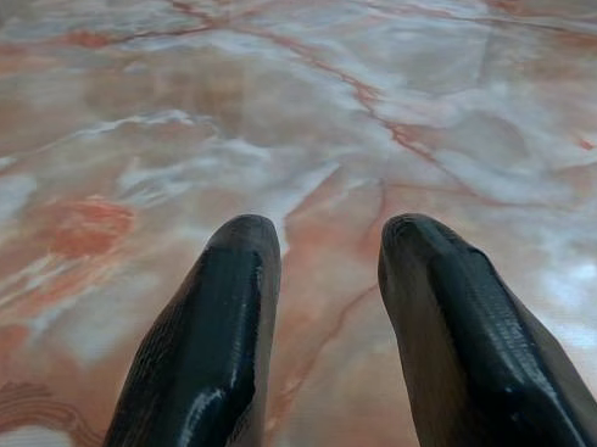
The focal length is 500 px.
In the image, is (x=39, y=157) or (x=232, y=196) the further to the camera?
(x=39, y=157)

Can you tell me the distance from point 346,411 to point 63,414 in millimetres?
85

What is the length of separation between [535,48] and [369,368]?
0.378m

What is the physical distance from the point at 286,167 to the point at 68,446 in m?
0.164

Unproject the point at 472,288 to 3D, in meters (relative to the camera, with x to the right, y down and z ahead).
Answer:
(0.025, 0.009, 0.071)

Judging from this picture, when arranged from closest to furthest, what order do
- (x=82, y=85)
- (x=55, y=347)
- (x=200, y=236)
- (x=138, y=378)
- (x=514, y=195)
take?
1. (x=138, y=378)
2. (x=55, y=347)
3. (x=200, y=236)
4. (x=514, y=195)
5. (x=82, y=85)

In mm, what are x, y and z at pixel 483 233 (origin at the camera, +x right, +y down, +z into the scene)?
(82, 4, 220)

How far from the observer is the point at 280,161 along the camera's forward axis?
0.267 m

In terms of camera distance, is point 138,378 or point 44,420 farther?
point 44,420

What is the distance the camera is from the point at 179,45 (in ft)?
1.397

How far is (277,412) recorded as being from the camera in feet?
0.497

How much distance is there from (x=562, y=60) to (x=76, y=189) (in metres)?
0.382

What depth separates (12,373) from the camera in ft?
0.530

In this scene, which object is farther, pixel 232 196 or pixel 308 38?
pixel 308 38

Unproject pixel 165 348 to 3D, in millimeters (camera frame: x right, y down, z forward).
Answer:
(-17, 16, 64)

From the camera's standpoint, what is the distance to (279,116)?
1.029ft

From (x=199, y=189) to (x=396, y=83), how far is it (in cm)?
18.6

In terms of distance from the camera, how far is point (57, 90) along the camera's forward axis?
348mm

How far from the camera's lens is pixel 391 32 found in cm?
45.9

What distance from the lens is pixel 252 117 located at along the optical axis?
31.2 centimetres

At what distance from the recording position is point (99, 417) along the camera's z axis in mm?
150

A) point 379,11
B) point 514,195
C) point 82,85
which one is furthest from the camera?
point 379,11

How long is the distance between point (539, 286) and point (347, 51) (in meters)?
0.284
